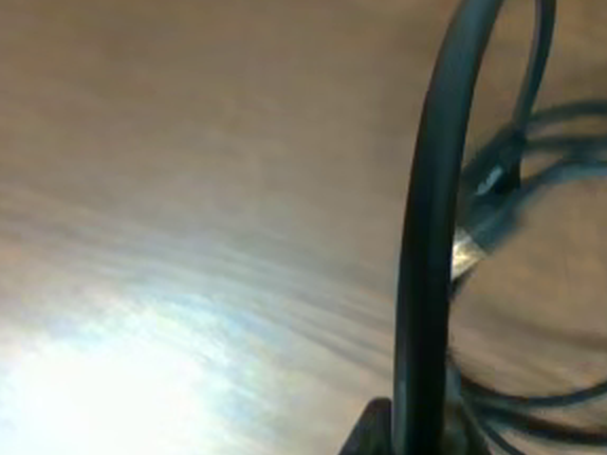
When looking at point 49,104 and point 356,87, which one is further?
point 49,104

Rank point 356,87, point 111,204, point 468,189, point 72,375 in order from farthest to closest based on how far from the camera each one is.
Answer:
point 72,375 > point 111,204 > point 356,87 > point 468,189

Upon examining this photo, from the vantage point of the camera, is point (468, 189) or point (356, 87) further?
point (356, 87)

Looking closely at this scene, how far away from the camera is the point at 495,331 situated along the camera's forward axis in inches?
11.33

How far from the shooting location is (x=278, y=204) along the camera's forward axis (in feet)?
1.109

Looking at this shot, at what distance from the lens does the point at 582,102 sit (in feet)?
0.842

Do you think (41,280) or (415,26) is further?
(41,280)

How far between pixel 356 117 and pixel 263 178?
5.9cm

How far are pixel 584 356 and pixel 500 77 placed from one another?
4.74 inches

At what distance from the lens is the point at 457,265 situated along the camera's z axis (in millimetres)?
292

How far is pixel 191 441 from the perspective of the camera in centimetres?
38.5

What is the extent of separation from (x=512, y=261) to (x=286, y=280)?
0.113 meters

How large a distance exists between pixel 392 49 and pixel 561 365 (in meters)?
0.153

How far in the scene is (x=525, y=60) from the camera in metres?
0.267

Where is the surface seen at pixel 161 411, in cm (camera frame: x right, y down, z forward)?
(-7.4, 9.9, 39.4)

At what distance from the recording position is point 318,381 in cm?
33.8

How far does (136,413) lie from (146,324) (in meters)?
0.053

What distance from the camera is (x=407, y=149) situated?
299 millimetres

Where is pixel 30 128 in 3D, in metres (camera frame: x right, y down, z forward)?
(-0.152, -0.057, 0.419)

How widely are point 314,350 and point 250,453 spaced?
7.1cm

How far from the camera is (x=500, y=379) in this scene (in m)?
0.289

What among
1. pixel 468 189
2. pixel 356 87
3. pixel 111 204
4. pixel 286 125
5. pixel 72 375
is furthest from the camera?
pixel 72 375

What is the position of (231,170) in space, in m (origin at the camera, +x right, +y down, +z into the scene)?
(-0.034, -0.029, 0.350)
